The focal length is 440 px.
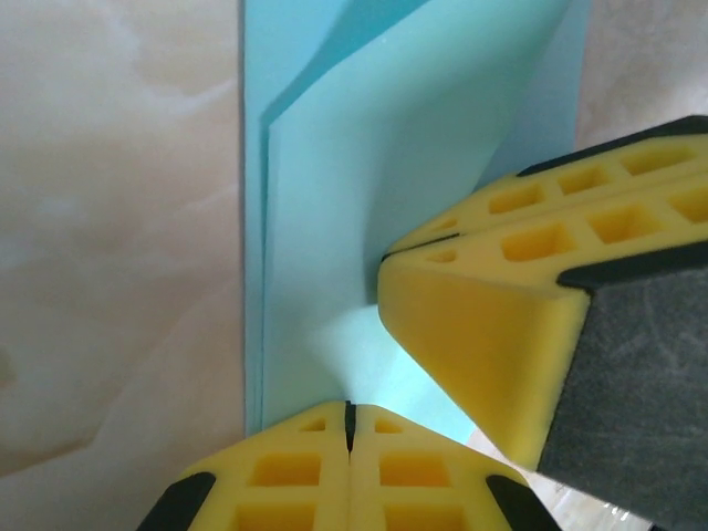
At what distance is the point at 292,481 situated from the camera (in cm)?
7.3

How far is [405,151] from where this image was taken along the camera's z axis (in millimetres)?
87

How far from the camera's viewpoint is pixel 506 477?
6.4cm

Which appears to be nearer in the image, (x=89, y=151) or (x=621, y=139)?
(x=89, y=151)

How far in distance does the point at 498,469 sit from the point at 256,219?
5.5cm

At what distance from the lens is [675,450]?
0.061m

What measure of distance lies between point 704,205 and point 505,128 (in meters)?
0.049

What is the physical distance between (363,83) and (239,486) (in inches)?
2.70

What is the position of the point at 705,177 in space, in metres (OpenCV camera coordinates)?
(0.054, -0.014, 0.065)

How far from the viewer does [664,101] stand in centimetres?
15.0

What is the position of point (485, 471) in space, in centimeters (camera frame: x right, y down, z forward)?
(2.1, 3.0, 6.5)

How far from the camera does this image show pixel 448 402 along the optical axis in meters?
0.118

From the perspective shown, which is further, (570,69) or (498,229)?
(570,69)

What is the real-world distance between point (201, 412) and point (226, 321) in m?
0.017

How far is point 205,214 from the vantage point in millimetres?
67

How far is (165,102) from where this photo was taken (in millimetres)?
60

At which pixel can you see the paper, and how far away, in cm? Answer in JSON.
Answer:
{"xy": [365, 167], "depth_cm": 8.3}
